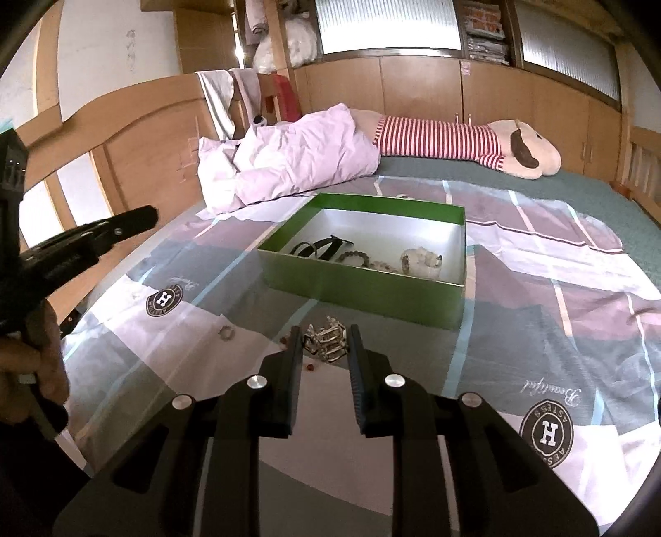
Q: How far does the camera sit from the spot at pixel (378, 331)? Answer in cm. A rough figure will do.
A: about 30 centimeters
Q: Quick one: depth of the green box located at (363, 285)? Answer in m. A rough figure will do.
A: about 0.30 meters
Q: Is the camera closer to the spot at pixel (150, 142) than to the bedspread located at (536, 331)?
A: no
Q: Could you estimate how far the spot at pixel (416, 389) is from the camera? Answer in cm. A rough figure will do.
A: about 7 centimeters
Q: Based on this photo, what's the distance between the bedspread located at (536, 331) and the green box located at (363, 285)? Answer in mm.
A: about 243 millimeters
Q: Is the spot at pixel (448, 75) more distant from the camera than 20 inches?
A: yes
